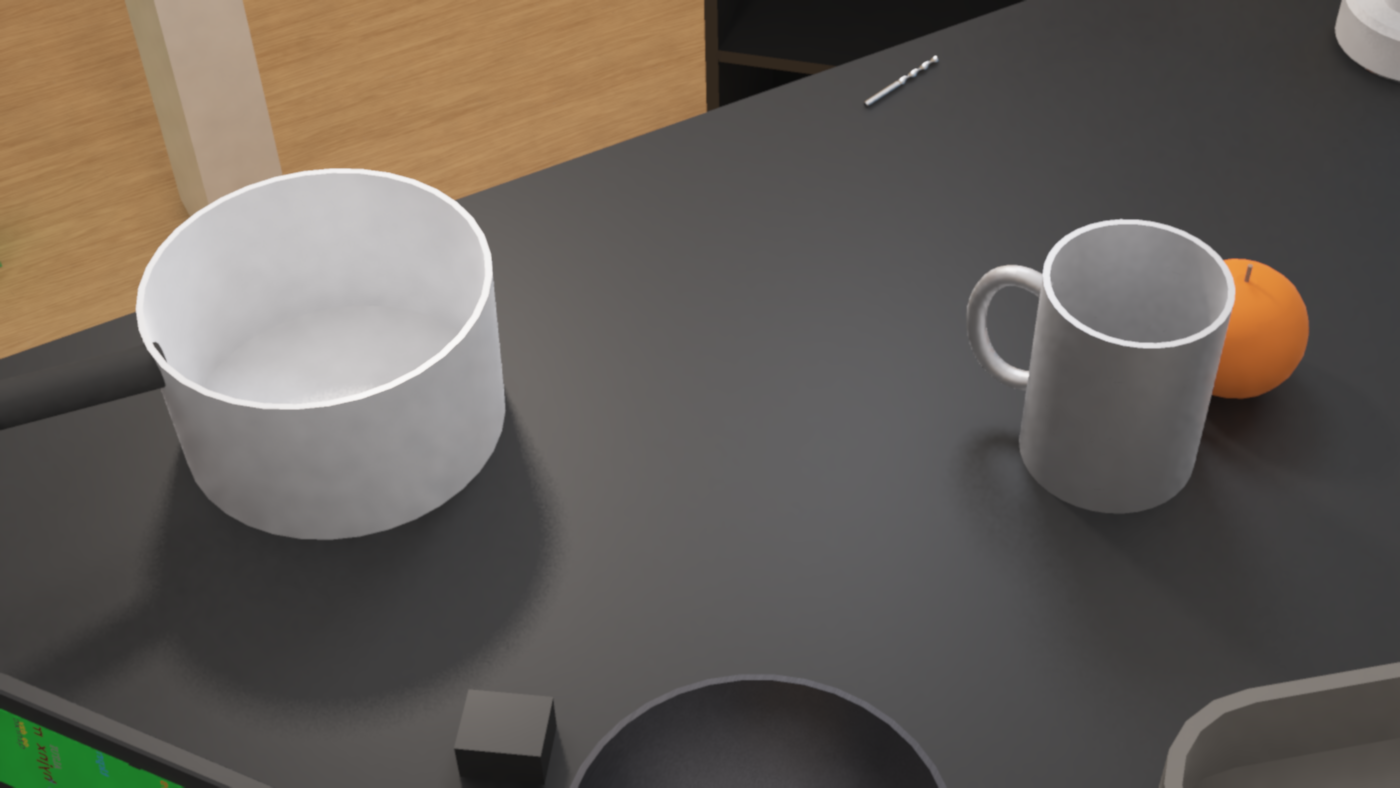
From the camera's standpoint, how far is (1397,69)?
116.0cm

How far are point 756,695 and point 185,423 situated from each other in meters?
0.31

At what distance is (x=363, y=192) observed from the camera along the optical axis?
0.99m

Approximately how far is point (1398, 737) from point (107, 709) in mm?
575

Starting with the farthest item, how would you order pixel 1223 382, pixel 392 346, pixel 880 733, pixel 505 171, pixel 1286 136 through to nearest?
pixel 505 171 > pixel 1286 136 > pixel 392 346 > pixel 1223 382 > pixel 880 733

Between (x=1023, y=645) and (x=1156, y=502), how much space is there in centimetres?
11.1

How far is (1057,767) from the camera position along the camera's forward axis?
0.84m

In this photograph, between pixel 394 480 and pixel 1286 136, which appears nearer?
pixel 394 480

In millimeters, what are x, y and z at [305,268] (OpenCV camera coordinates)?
(-210, -67, 1021)

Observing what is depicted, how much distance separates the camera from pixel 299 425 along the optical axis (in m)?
0.87

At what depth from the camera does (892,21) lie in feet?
7.60

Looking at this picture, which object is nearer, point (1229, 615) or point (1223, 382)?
point (1229, 615)

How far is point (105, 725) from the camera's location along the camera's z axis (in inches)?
24.95

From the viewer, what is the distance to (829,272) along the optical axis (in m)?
1.06

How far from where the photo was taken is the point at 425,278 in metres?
1.02

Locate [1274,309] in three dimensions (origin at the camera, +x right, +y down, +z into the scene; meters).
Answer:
(0.283, -0.042, 0.945)

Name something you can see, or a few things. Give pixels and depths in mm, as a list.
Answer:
- pot (311, 332): 1032 mm
- block (506, 737): 828 mm

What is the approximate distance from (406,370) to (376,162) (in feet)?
5.50
